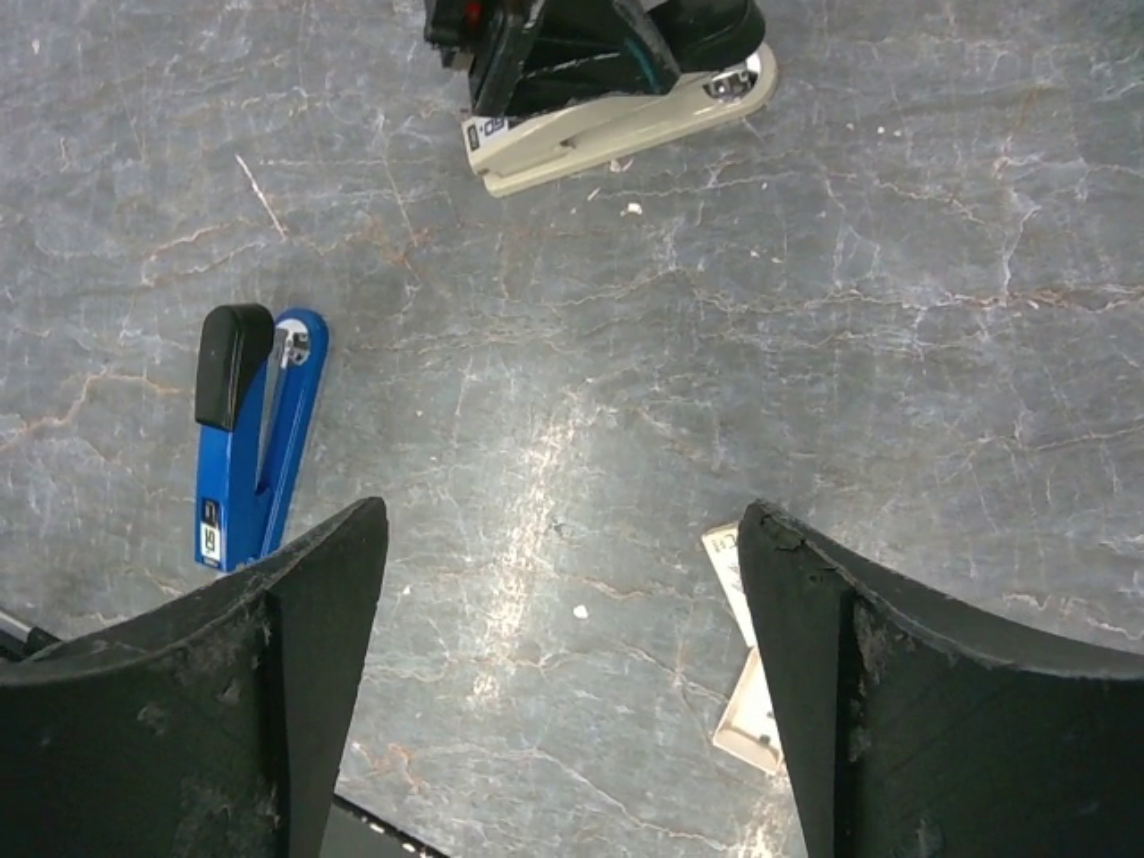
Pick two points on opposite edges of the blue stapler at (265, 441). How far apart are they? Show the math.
Real size: about 5.5 cm
Opposite edges: (201, 433), (304, 446)
Size in pixels = sqrt((304 - 201)^2 + (446 - 433)^2) = 104 px
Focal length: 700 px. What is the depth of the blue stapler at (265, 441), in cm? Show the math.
Depth = focal length * real size / size in pixels = 700 * 5.5 / 104 = 37.0 cm
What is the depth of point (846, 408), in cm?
31.8
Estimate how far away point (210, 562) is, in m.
0.380
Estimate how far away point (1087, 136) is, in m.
0.293
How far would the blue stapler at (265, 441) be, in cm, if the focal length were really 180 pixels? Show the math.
Depth = focal length * real size / size in pixels = 180 * 5.5 / 104 = 9.5 cm
